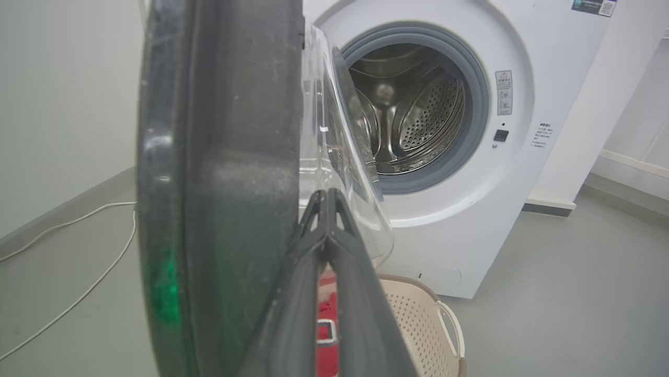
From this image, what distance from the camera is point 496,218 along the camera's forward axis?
567 millimetres

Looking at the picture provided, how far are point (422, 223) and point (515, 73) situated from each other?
0.347 meters

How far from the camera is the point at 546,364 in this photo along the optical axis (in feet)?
1.895

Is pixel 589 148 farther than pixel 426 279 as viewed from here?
Yes

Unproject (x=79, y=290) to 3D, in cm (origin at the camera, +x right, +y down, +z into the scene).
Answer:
(-66.7, 28.9, 64.8)

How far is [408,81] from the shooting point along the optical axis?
0.828 metres

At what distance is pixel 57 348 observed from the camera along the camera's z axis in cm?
51.6

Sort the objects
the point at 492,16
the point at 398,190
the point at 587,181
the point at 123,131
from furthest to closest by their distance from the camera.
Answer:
1. the point at 587,181
2. the point at 123,131
3. the point at 398,190
4. the point at 492,16

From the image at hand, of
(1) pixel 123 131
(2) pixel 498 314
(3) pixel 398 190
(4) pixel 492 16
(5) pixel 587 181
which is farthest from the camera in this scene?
(5) pixel 587 181

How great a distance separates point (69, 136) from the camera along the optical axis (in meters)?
0.802

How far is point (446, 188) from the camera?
569 mm

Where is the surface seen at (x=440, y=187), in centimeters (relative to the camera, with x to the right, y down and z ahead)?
(23.8, 1.5, 57.0)

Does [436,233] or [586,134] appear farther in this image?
[586,134]

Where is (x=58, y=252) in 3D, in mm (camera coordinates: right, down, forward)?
(-839, 219, 752)

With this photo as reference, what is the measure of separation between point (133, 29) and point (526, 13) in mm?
1199

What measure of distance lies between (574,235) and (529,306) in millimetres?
564

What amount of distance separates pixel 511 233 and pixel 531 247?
3.31 inches

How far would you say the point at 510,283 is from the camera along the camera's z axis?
793 millimetres

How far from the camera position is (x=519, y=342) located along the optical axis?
2.047ft

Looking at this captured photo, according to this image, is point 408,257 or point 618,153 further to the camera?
point 618,153

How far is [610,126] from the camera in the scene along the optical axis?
0.975 m

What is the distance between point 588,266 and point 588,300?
0.641 feet

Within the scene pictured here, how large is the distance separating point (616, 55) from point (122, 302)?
1.739 meters
